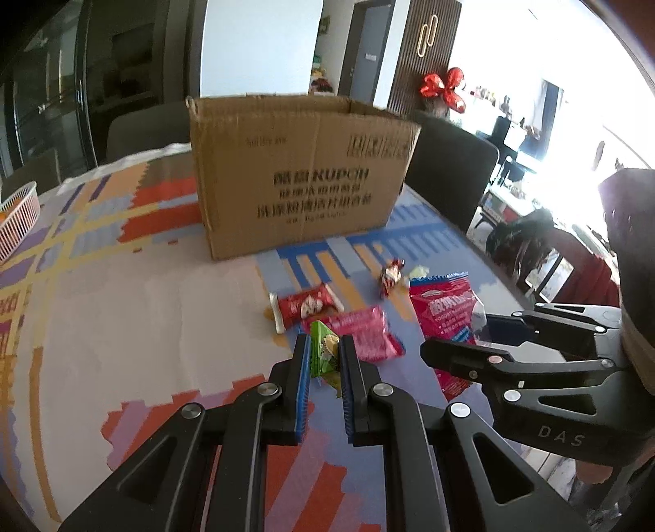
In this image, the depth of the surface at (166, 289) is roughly 219 millimetres.
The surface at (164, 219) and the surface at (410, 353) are 344 millimetres apart.
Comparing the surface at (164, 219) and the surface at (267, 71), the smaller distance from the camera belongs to the surface at (164, 219).
